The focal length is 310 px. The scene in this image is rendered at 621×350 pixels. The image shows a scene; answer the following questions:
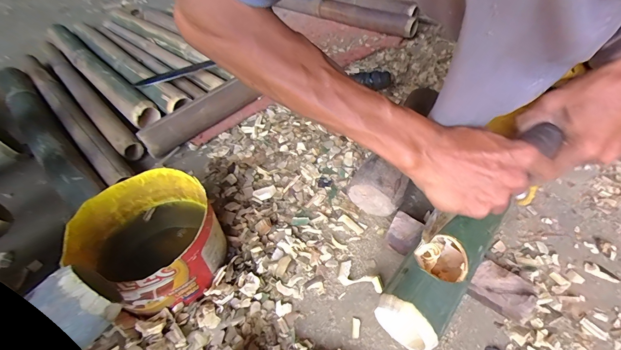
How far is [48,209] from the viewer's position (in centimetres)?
49.9

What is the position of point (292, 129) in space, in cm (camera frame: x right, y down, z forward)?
(-3.3, -8.5, 57.6)

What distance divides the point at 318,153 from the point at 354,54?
0.323 meters

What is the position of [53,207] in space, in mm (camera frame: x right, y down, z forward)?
(-416, 52, 503)

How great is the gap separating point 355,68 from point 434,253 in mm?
502

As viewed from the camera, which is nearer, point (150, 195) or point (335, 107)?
point (335, 107)

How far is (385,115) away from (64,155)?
518 mm

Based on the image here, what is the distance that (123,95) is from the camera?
2.038ft

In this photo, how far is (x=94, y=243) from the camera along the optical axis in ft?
1.233

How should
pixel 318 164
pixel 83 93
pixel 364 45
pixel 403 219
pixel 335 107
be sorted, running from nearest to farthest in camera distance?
pixel 335 107
pixel 403 219
pixel 318 164
pixel 83 93
pixel 364 45

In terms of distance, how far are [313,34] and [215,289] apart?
0.691m

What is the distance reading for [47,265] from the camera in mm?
426

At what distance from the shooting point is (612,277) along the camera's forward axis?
0.363m

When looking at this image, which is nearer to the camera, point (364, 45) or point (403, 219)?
point (403, 219)

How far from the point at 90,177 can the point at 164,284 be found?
0.848 feet

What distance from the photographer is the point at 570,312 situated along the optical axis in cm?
34.1

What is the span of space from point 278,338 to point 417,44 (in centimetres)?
71.7

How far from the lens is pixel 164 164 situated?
0.544m

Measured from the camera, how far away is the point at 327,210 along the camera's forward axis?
1.493ft

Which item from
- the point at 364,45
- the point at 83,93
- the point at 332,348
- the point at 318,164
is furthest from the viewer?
the point at 364,45

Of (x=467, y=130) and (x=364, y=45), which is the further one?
(x=364, y=45)

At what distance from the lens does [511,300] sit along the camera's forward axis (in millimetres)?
320

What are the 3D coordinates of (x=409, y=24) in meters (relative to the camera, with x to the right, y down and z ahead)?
(0.231, -0.350, 0.725)
